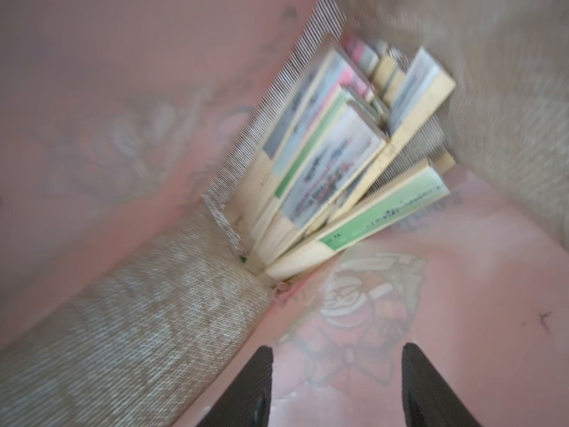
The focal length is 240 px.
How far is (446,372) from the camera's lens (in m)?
0.11

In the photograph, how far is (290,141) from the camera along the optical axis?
0.23m

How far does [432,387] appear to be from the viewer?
6.2 cm

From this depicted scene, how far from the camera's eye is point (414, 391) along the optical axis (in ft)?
0.23

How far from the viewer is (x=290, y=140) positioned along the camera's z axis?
8.98 inches
